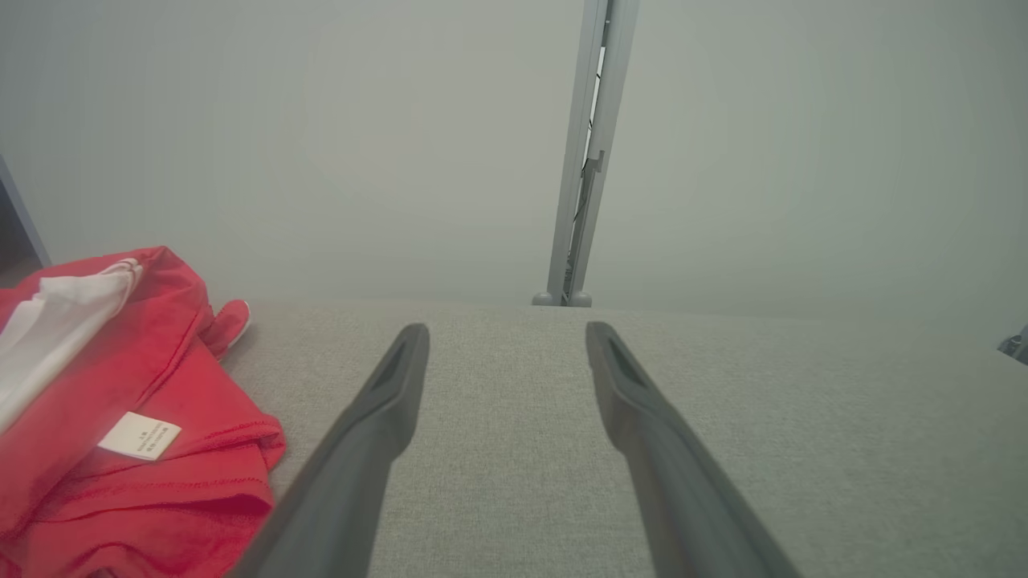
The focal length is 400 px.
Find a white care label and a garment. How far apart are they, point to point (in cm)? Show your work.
White care label: at (140, 436), depth ≈ 21.9 cm
Garment: at (108, 512), depth ≈ 18.1 cm
Gap in the image plane ≈ 3.1 cm
Depth gap = 21.9 − 18.1 = 3.8 cm
Distance = √(gap in the image plane² + depth gap²) = √(3.1² + 3.8²) = 4.9 cm
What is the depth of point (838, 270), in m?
0.74
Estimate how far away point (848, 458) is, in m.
0.28
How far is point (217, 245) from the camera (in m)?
0.70
